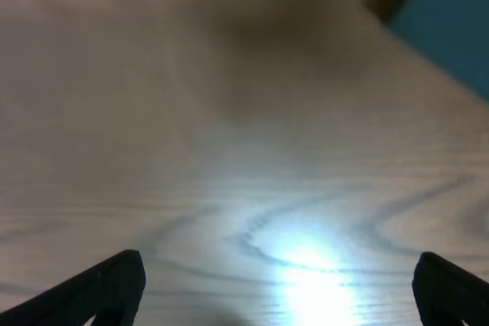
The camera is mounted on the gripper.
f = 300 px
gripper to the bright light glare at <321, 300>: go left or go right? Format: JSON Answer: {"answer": "right"}
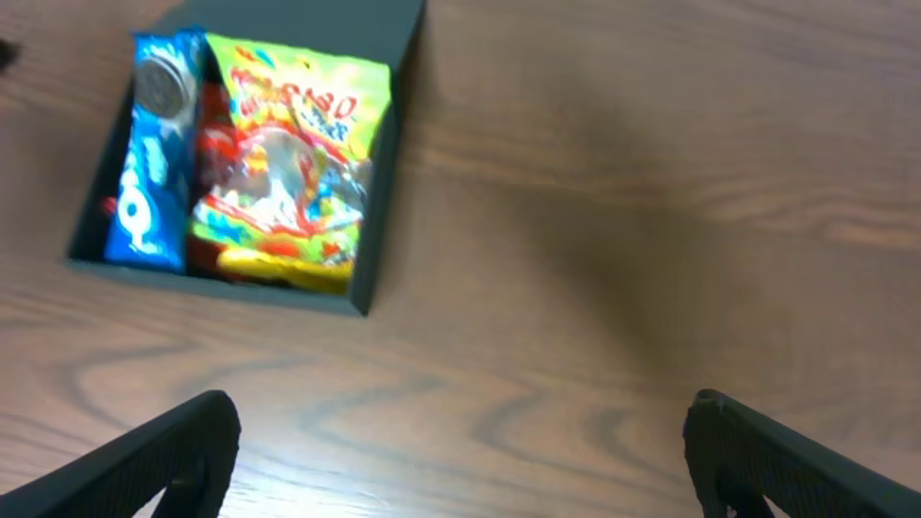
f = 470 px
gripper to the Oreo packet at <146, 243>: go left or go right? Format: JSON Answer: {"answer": "left"}
